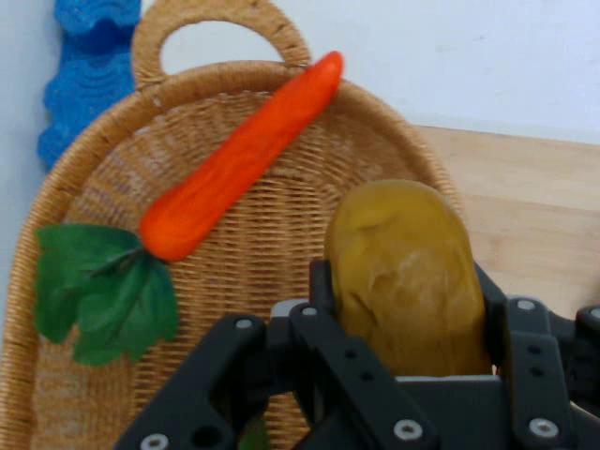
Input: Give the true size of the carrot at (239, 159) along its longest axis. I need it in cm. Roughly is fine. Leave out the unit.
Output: 17
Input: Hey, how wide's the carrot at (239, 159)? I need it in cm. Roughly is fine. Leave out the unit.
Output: 3
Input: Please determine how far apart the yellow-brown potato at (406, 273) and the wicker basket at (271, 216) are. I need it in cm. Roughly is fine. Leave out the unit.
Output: 23
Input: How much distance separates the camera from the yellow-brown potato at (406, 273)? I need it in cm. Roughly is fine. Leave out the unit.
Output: 16
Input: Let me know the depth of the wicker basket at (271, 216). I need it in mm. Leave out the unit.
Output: 382
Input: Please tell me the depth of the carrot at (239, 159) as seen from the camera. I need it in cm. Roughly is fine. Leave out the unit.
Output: 33
